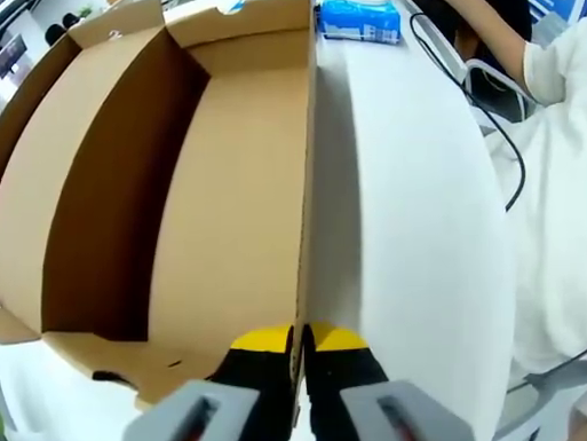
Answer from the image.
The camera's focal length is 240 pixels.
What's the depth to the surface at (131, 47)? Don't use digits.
Fourteen centimetres.
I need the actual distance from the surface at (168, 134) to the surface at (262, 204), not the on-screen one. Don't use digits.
Twelve centimetres.
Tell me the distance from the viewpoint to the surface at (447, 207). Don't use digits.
Sixteen centimetres.
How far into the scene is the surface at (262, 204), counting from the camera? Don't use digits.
Seventeen centimetres.
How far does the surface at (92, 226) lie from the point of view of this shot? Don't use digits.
Twelve centimetres.
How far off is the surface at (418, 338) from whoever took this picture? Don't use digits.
Thirteen centimetres.
